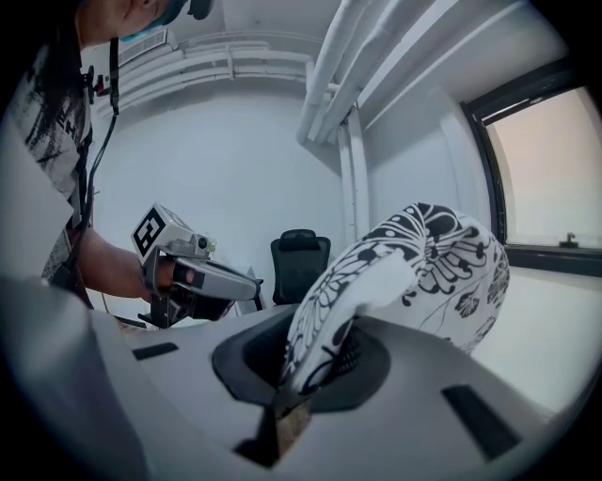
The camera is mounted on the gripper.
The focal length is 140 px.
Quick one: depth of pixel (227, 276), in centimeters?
Close to 14.2 centimeters.
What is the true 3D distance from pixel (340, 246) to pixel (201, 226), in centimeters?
approx 139.1 centimeters
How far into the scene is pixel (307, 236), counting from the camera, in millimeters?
1180 millimeters.
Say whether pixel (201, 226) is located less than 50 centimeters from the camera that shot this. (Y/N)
N
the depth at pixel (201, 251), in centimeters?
It's roughly 19.1 centimeters from the lens.
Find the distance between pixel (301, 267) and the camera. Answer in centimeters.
About 118.8 centimeters from the camera.
